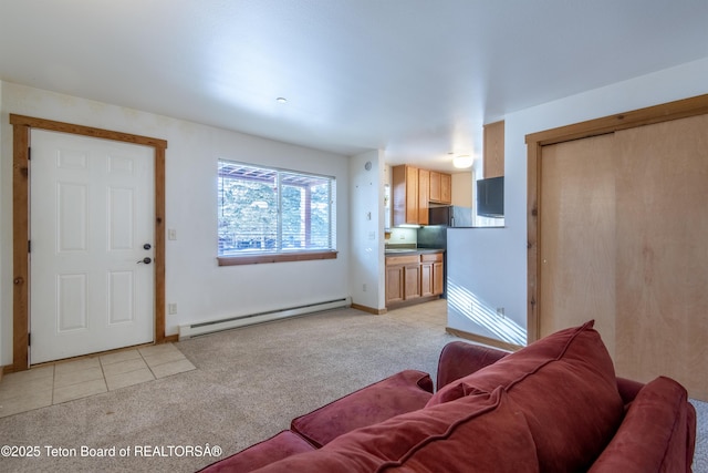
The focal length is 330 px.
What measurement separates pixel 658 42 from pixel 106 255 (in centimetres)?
464

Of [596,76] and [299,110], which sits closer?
[596,76]

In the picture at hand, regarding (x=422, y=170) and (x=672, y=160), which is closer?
(x=672, y=160)

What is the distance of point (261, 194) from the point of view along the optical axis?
14.0 feet

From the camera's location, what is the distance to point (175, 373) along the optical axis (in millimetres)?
2721

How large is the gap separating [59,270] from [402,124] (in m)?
3.58

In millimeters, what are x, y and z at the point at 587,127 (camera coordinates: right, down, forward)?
(1962, -909, 2775)

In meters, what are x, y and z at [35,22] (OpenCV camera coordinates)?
(-1.86, -1.25, 1.93)

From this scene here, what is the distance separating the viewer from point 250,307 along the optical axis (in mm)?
4129

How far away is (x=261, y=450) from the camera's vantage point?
103 centimetres

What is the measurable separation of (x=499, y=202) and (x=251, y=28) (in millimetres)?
2770

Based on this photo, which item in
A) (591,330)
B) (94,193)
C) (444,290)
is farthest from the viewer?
(444,290)

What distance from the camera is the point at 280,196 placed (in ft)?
14.5

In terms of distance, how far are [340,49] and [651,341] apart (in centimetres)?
308

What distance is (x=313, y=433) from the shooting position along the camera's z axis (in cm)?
115

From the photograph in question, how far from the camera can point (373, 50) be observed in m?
2.19

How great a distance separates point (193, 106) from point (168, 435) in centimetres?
276

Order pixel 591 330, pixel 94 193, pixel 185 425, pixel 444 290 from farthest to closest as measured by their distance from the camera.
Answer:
pixel 444 290, pixel 94 193, pixel 185 425, pixel 591 330

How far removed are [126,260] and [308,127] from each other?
233 cm

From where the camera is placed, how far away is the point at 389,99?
2979 millimetres

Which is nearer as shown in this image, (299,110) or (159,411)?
(159,411)

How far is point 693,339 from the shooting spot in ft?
7.57

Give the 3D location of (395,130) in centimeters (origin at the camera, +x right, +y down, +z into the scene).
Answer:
(48, -124, 385)
